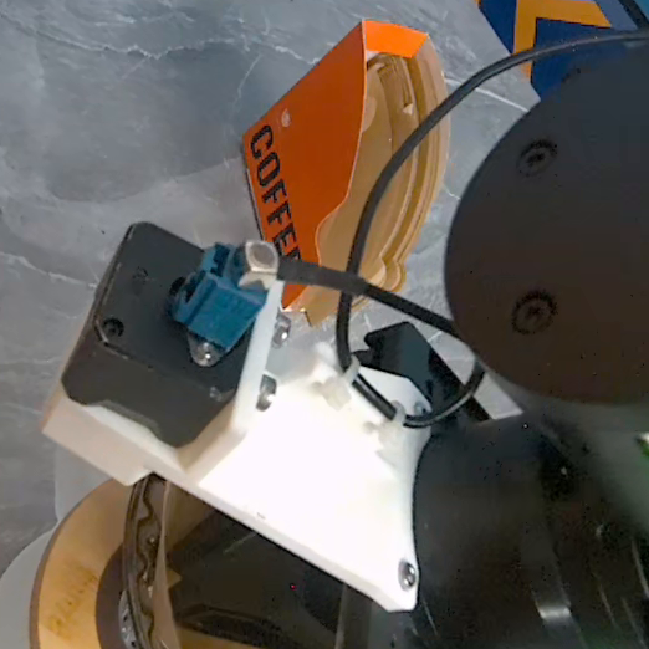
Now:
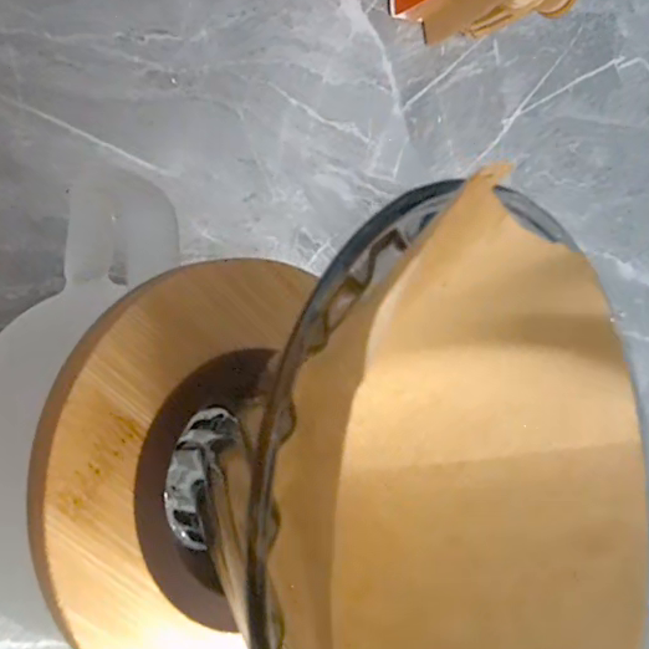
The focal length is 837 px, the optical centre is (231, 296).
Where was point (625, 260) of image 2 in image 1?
hidden
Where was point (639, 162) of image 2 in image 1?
hidden
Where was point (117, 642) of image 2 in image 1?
out of view
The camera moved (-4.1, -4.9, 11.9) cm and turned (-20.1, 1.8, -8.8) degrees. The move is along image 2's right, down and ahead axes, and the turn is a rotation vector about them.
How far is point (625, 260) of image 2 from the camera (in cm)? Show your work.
Match in image 1: hidden, so can't triangulate
Estimated depth ≈ 42.5 cm
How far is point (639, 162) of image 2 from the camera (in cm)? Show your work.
Match in image 1: hidden, so can't triangulate
Estimated depth ≈ 43.4 cm
